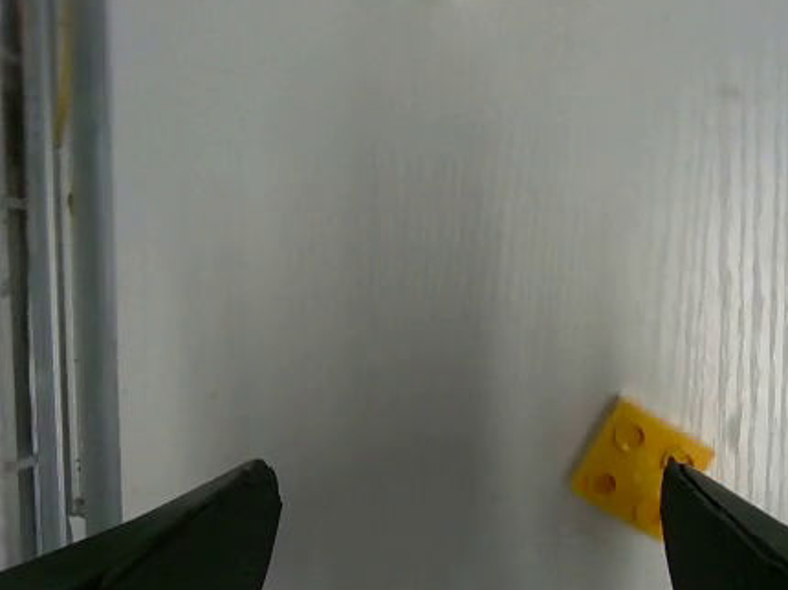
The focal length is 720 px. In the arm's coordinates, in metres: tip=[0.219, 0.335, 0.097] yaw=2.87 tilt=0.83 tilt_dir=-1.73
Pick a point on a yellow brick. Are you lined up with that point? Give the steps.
Yellow brick: pixel (622, 466)
Where the gripper would land if it went straight down: (509, 435)
Offset right in the picture ≈ 0.035 m
Offset up in the picture ≈ -0.006 m
Picture right, in the arm's axes = (cos(yaw), sin(yaw)) = (cos(2.87), sin(2.87)) = (-0.963, 0.268)
Picture up, in the arm's axes = (-sin(yaw), cos(yaw)) = (-0.268, -0.963)
Move = offset right × picture right + offset up × picture up = 0.035 × (-0.963, 0.268) + (-0.006) × (-0.268, -0.963) = (-0.032, 0.015) m
New position = tip + move = (0.219, 0.335) + (-0.032, 0.015) = (0.187, 0.350) m
Distance to move = √((-0.032)² + 0.015²) = 0.035 m
Lined up (within 0.02 m)? 0.035 ≥ 0.02, so no
